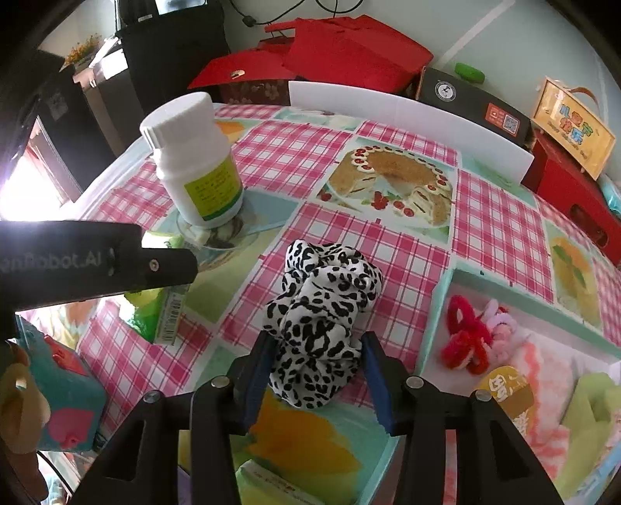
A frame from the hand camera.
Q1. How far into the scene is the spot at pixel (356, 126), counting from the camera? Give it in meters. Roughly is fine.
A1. approx. 0.25 m

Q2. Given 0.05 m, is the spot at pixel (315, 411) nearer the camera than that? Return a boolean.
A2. false

